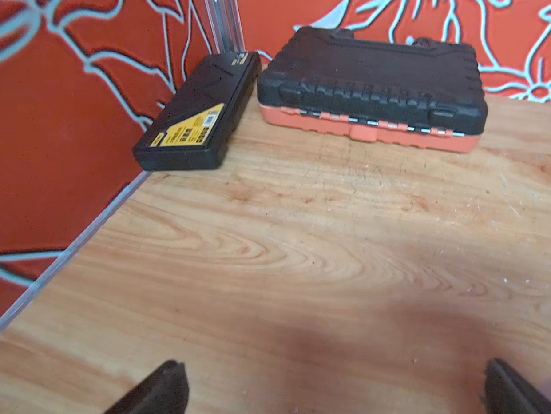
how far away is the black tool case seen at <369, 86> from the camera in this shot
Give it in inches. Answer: approximately 12.8 in
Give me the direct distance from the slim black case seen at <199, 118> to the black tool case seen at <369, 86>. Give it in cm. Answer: approximately 20.2 cm
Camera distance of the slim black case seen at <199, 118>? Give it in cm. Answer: approximately 37.7 cm
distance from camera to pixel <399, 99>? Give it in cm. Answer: approximately 30.5 cm
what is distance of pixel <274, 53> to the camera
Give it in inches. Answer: approximately 19.8 in
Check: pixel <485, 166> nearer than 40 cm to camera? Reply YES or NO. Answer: YES
